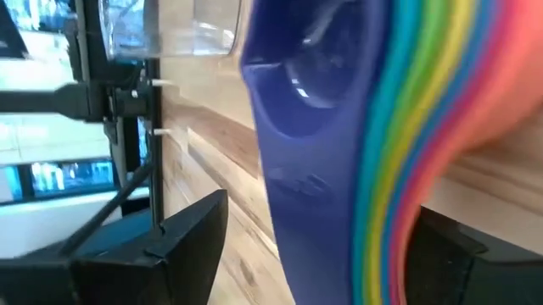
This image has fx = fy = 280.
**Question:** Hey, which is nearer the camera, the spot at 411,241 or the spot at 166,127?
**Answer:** spot at 411,241

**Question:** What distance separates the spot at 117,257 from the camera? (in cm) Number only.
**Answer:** 5.6

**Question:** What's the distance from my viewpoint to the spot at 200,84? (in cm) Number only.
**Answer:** 36.9

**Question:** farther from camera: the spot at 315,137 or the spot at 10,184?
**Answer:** spot at 10,184

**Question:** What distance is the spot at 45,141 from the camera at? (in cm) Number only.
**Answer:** 262.5

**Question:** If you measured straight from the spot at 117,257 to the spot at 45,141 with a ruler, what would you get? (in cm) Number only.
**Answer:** 338.8

